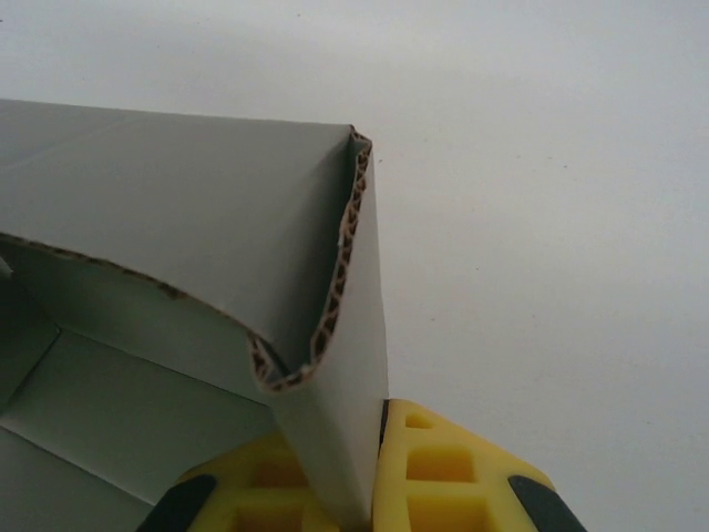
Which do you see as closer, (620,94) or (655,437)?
(655,437)

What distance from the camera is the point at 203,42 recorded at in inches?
9.63

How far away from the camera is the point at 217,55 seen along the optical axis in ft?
0.792

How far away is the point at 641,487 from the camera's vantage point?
0.565 ft

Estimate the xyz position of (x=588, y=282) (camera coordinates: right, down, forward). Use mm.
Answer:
(110, 8, 204)

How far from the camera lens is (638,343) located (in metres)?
0.194

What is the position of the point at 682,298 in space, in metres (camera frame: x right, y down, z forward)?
(0.155, 0.016, 0.203)

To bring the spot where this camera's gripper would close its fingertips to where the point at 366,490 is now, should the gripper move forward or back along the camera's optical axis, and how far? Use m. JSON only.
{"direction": "back", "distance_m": 0.035}

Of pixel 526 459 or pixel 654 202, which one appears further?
pixel 654 202

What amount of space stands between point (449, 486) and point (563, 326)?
15.7 cm

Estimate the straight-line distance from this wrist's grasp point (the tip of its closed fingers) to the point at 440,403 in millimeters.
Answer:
95

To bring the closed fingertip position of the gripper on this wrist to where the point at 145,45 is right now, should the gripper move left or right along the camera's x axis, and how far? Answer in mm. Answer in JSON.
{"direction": "left", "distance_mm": 120}

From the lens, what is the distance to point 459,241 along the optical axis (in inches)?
8.17

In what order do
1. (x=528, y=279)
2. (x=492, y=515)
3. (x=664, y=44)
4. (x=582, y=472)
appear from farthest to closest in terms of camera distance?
(x=664, y=44) > (x=528, y=279) > (x=582, y=472) > (x=492, y=515)

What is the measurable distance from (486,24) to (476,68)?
0.123 feet

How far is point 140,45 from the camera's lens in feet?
0.791

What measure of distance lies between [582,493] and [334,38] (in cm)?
25.9

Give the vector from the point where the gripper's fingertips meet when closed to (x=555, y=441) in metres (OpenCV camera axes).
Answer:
(0.081, 0.037, 0.083)

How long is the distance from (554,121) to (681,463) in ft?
0.573

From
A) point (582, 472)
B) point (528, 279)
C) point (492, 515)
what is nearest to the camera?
point (492, 515)

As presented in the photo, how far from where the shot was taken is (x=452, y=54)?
25.3 cm

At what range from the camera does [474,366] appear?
186 mm

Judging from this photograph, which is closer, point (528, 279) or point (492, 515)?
point (492, 515)

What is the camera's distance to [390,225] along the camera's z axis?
0.208 metres

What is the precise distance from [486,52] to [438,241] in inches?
5.13

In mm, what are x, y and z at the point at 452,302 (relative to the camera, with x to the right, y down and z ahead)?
(43, 17, 196)

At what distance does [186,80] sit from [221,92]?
21 millimetres
